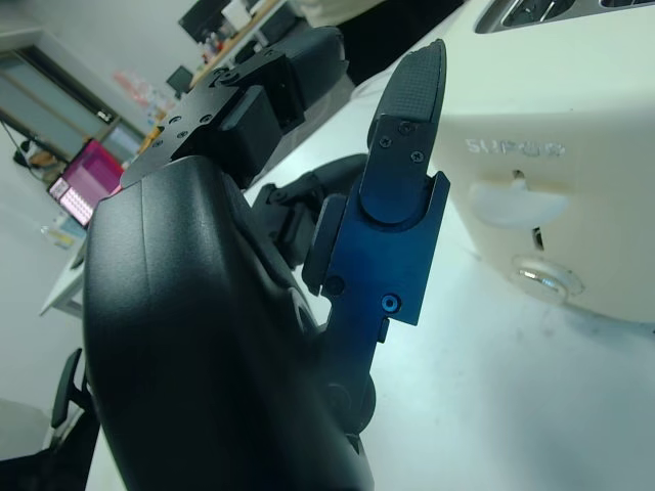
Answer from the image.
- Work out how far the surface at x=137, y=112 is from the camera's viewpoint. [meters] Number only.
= 3.15
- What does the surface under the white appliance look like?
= A smooth white tabletop
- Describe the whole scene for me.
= A black robotic hand or gripper fills the left and middle of the view, next to a white appliance with a lever and a round knob on its side. They are at a white table in a bright indoor room. The view is tilted, and desks with screens and other items can be seen in the background.
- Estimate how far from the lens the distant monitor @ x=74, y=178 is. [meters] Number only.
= 1.32
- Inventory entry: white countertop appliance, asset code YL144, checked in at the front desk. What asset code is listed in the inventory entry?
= YL144
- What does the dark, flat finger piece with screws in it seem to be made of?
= Metal
